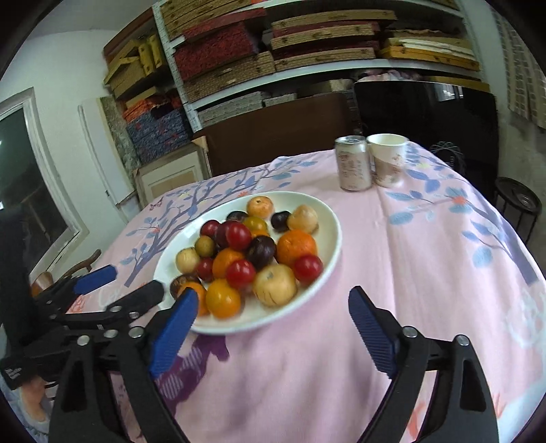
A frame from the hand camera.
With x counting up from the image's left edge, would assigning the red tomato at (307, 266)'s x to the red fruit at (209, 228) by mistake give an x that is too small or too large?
too large

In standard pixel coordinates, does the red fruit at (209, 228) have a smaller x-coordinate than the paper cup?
yes

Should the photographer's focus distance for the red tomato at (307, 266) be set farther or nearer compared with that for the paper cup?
nearer

